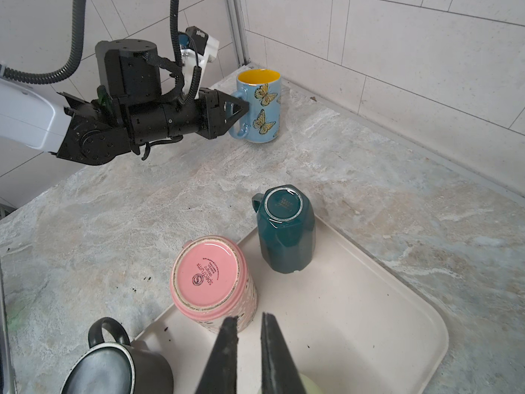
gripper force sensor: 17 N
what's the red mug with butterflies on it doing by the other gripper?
it's blue, not red

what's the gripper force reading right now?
the gripper force sensor reads 17 N.

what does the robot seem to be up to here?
it looks like it's moving mugs between the counter and a tray.

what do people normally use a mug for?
drinking hot drinks like coffee or tea

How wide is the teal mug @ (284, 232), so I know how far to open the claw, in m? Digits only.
0.072

